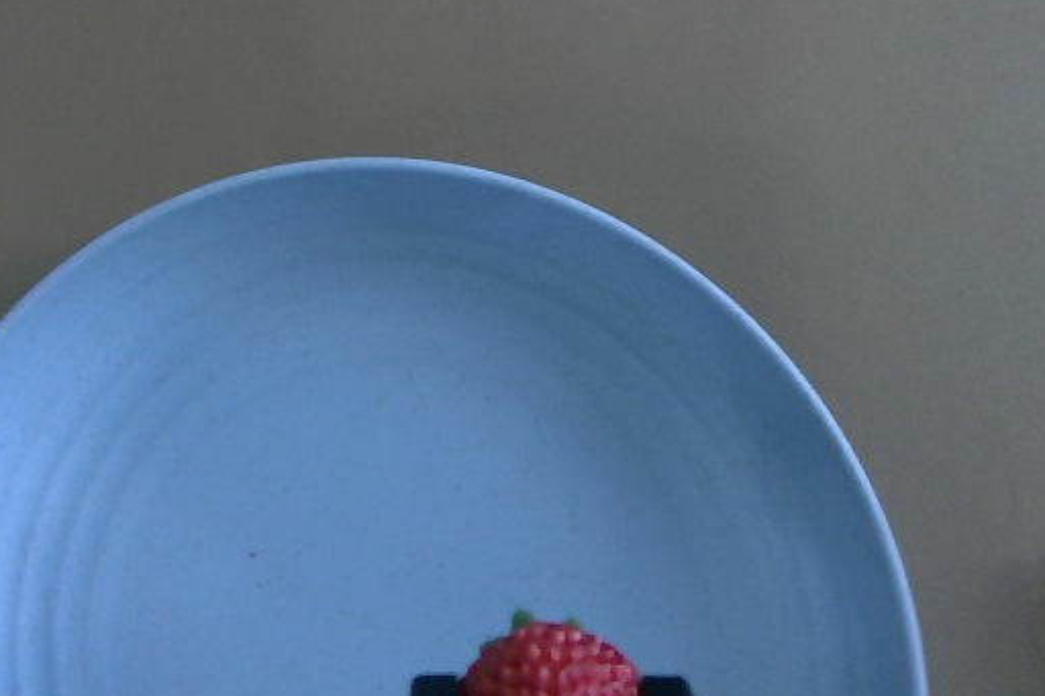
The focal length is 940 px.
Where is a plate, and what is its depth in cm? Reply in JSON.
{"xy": [335, 411], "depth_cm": 22.5}
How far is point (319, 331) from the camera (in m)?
0.224
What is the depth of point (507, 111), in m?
0.231
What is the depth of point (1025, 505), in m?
0.213
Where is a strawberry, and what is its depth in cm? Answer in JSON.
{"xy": [543, 664], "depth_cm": 13.9}
